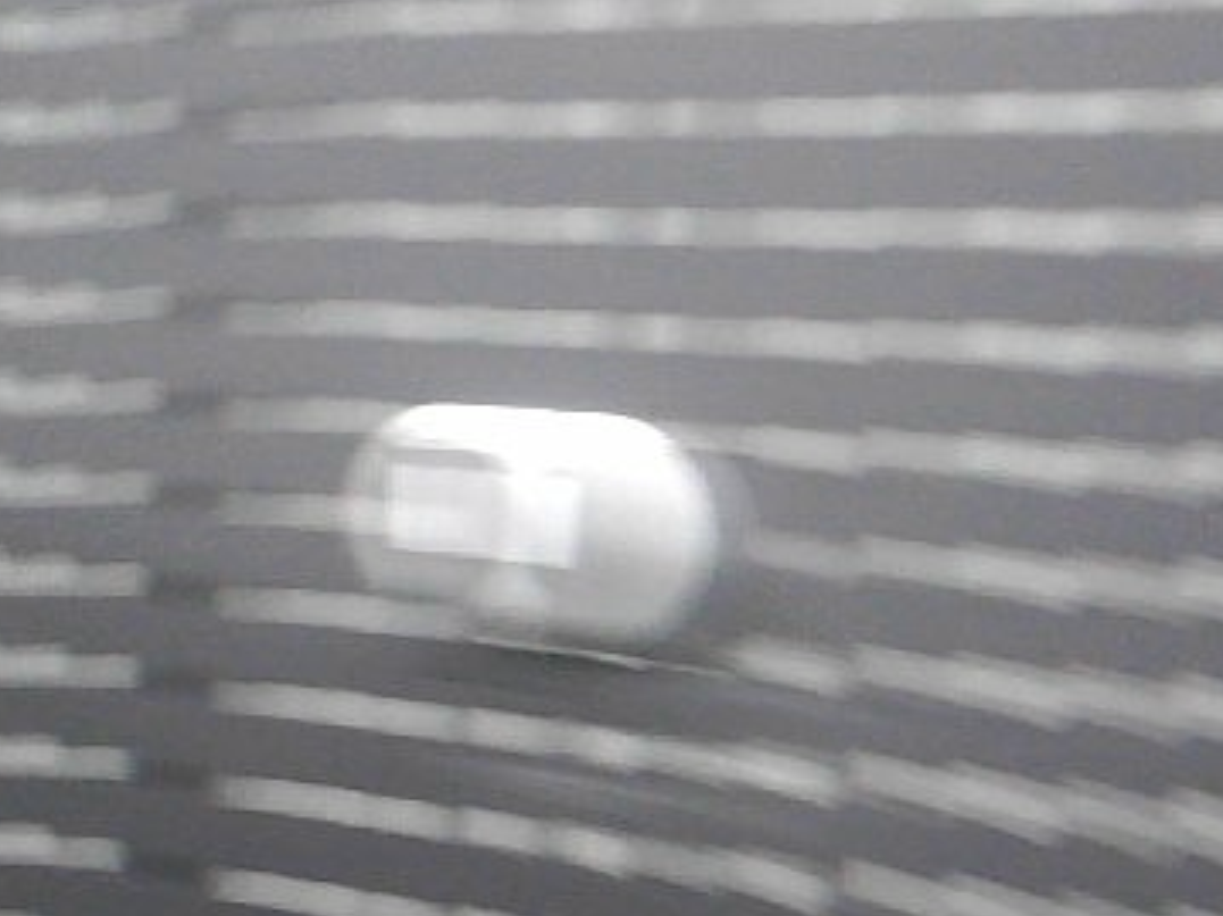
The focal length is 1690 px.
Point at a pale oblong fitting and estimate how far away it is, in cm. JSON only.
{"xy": [533, 519], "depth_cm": 23.1}
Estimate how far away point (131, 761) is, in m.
0.30
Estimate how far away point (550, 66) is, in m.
0.27
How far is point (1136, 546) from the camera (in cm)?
23.9
